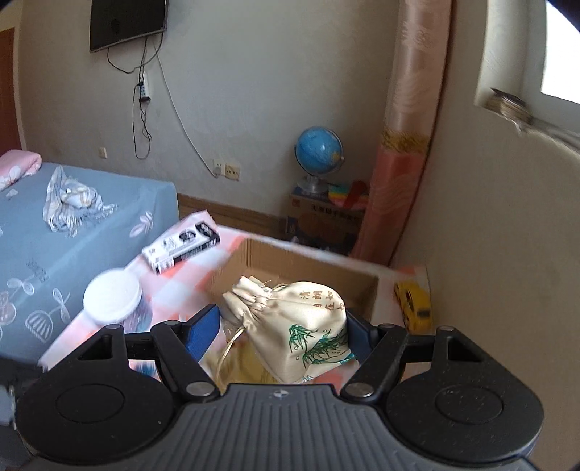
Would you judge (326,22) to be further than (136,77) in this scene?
No

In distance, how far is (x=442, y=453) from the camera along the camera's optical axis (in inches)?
1.26

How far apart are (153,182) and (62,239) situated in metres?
0.408

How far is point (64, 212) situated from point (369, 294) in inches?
37.13

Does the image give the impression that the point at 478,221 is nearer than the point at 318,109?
Yes

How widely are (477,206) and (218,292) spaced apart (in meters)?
0.427

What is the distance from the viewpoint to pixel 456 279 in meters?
0.373

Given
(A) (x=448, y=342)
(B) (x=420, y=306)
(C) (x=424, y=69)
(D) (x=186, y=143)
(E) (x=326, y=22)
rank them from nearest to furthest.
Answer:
(A) (x=448, y=342), (B) (x=420, y=306), (C) (x=424, y=69), (E) (x=326, y=22), (D) (x=186, y=143)

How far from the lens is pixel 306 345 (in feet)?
0.392

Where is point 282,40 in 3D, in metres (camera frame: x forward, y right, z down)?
(0.946, -0.001, -0.939)

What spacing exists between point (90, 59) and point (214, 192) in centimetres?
146.7

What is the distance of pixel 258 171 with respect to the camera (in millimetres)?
1390

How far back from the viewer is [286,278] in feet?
1.548

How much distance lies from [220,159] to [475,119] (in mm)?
1286

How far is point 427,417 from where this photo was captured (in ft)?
0.140

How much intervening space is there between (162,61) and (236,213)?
103.3 cm

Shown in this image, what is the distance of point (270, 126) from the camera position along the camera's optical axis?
1226 millimetres

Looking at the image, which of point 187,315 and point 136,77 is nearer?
point 187,315

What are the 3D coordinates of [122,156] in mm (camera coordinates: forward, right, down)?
(1614, -1151, -667)

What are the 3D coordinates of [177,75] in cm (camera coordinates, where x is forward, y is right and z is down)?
(117.1, -57.3, -94.5)

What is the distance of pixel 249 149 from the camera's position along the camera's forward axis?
133.1 centimetres

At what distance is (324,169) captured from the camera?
107.9 cm

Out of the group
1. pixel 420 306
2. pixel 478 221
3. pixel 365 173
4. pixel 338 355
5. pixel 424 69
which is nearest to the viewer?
pixel 338 355
